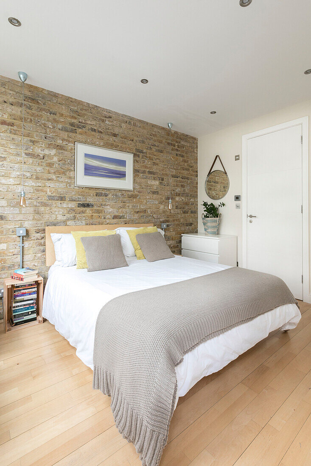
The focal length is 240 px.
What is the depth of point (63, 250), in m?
2.637
